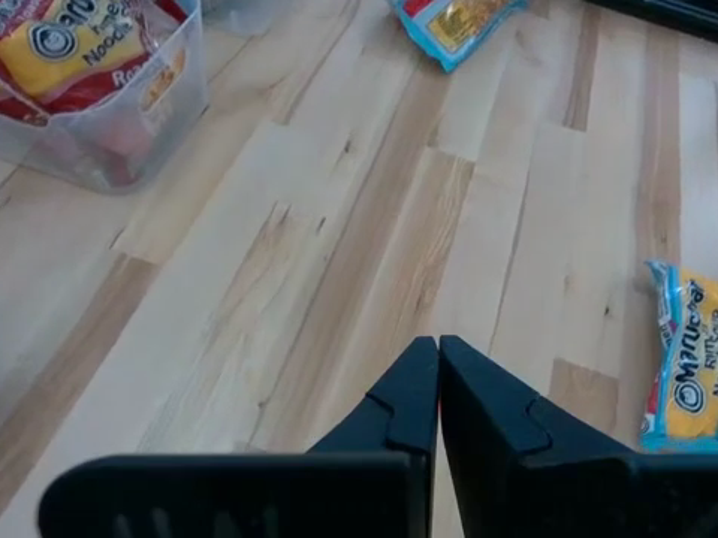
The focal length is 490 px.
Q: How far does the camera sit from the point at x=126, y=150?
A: Approximately 32.7 cm
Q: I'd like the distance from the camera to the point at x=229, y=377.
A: Approximately 29.3 cm
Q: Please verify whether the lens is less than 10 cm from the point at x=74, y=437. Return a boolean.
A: False
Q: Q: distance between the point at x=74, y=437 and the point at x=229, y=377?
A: Approximately 8.5 cm
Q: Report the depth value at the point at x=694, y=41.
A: Approximately 52.6 cm
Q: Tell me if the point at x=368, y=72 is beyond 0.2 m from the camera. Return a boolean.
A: True
